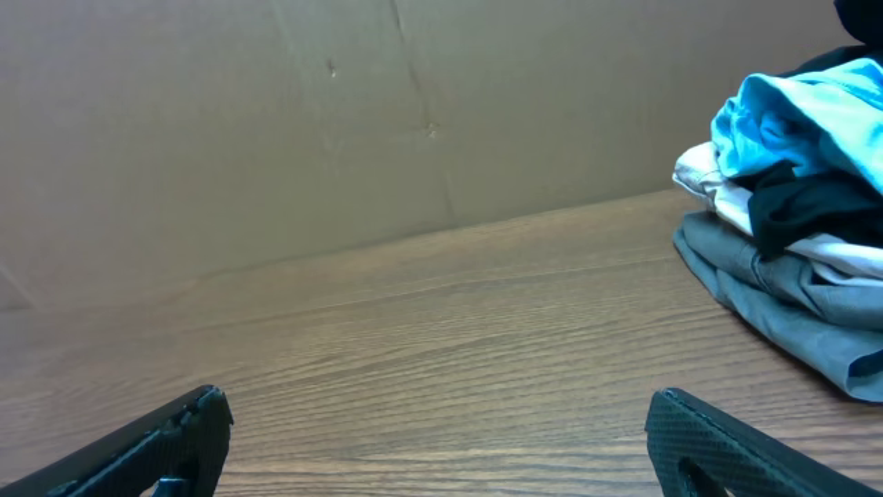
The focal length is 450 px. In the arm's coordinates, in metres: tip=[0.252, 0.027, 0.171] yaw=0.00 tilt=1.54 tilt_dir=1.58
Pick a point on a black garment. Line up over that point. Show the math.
Black garment: pixel (810, 207)
Spot straight below the gripper: below the picture
Error right in the picture ≈ 0.222 m
Error up in the picture ≈ 0.198 m
Picture right, in the arm's axes = (cos(yaw), sin(yaw)) = (cos(0.00), sin(0.00)) = (1.000, 0.000)
Picture up, in the arm's axes = (-sin(yaw), cos(yaw)) = (0.000, 1.000)
Move = error right · picture right + error up · picture up = 0.222 · (1.000, 0.000) + 0.198 · (0.000, 1.000) = (0.222, 0.198) m
Goal = tip + move = (0.252, 0.027) + (0.222, 0.198) = (0.474, 0.225) m
Length of the move = √(0.222² + 0.198²) = 0.297 m
Lined up to begin with (within 0.02 m)? 0.297 ≥ 0.02, so no
